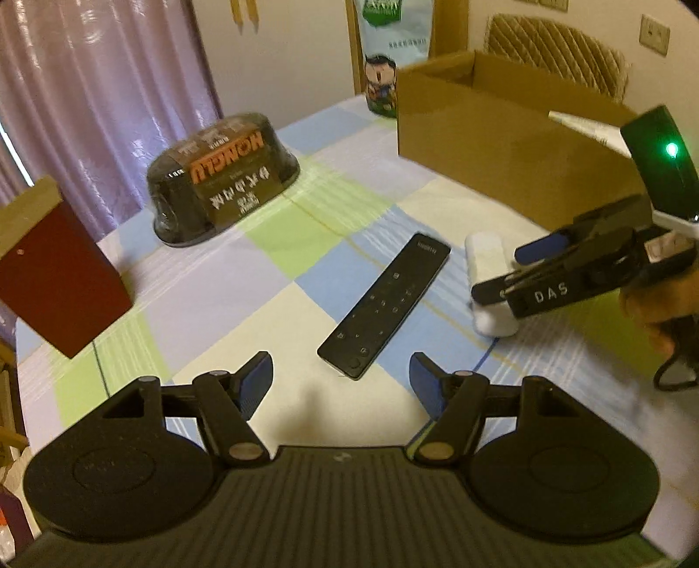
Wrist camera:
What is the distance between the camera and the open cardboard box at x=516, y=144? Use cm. 27.8 cm
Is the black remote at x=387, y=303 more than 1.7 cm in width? Yes
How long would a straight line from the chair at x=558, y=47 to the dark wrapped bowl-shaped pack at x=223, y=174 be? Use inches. 33.8 in
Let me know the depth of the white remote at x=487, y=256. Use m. 0.281 m
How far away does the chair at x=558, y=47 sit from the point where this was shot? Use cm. 52.9 cm
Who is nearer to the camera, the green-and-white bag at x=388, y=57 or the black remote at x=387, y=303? The black remote
